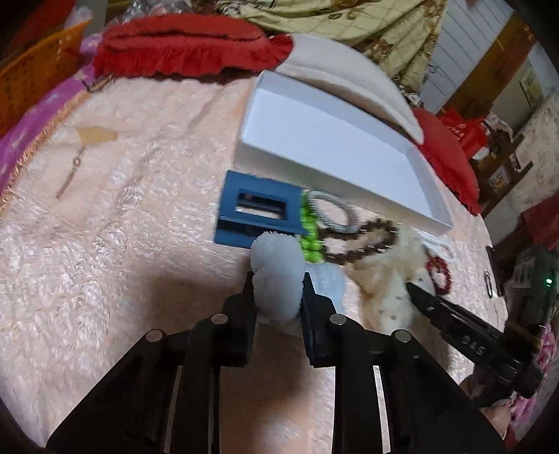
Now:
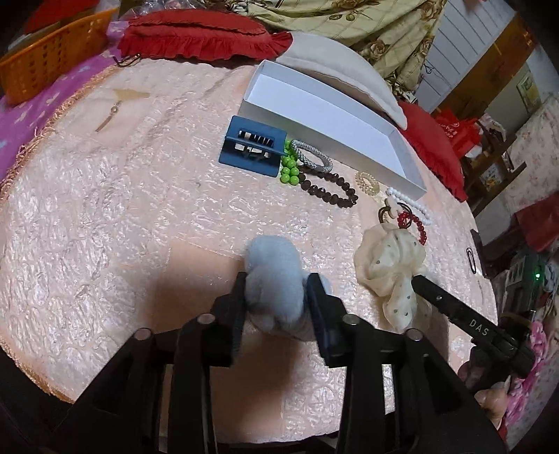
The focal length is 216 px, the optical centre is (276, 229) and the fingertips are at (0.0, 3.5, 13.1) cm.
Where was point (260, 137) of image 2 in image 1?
[267, 199]
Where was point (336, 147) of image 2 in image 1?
[360, 194]
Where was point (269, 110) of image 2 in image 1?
[276, 155]
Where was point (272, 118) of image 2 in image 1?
[281, 165]
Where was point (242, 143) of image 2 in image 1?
[245, 215]
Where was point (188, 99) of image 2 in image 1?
[166, 139]
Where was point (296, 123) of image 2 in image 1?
[312, 169]
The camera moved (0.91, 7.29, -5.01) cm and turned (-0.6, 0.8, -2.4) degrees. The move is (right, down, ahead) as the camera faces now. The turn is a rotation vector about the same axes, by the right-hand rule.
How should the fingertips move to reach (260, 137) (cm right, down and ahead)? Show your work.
In image 1: (267, 199)
Lens distortion: too large to triangulate
Depth ≈ 21.5 cm
Right of the camera ≈ -1.7 cm
Down from the camera ≈ -9.8 cm
Offset = (right, down, depth) - fingertips = (-1.7, -9.8, 21.5) - (0.0, 3.5, 13.1) = (-1.7, -13.3, 8.4) cm
Between the fingers? no
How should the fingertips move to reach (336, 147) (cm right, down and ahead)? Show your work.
In image 1: (360, 194)
Lens distortion: too large to triangulate
Depth ≈ 26.0 cm
Right of the camera ≈ 7.8 cm
Down from the camera ≈ -10.6 cm
Offset = (right, down, depth) - fingertips = (7.8, -10.6, 26.0) - (0.0, 3.5, 13.1) = (7.8, -14.1, 12.9) cm
Between the fingers? no
